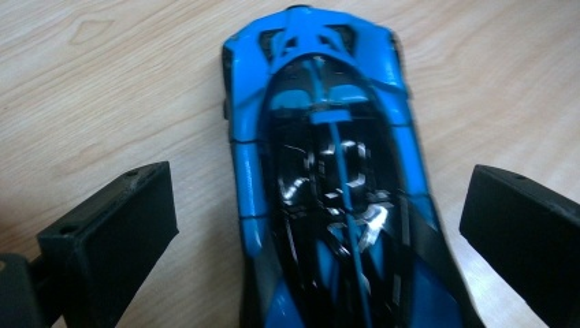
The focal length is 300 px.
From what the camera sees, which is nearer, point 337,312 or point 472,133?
point 337,312

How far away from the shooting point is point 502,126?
5.01 inches

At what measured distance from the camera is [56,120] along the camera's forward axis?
125mm

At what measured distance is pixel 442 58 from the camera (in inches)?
5.39

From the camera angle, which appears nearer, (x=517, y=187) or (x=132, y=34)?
(x=517, y=187)

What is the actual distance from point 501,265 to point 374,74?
0.062 metres

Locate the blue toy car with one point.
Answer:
[328,185]

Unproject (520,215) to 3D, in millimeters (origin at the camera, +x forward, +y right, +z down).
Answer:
(69, 54, 12)

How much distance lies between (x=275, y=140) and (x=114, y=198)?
4.2 cm

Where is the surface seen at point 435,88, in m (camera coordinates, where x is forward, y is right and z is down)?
(0.132, 0.065, -0.034)

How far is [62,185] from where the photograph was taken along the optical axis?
117mm

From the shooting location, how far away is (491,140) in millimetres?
125

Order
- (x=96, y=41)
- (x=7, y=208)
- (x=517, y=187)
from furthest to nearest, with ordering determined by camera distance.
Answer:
1. (x=96, y=41)
2. (x=7, y=208)
3. (x=517, y=187)

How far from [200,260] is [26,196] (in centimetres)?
7.4

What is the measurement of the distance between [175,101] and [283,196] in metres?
0.077

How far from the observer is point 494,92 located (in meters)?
0.132

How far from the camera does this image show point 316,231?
0.077 meters

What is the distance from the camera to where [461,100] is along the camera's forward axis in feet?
0.428
